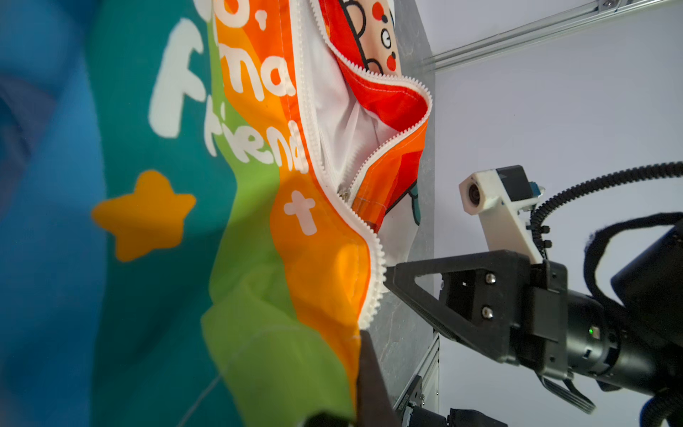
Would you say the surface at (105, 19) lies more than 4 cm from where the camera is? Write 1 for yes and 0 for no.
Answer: 1
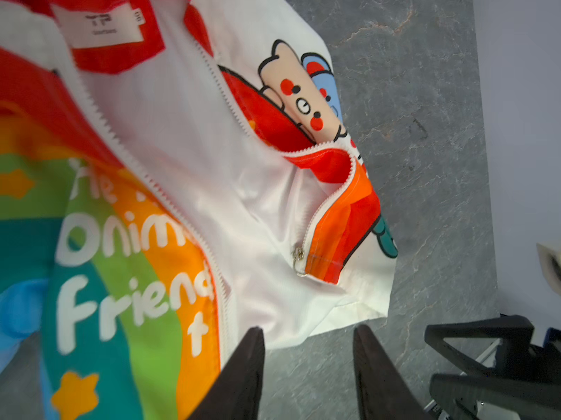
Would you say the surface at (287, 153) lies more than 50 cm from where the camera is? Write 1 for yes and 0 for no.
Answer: 0
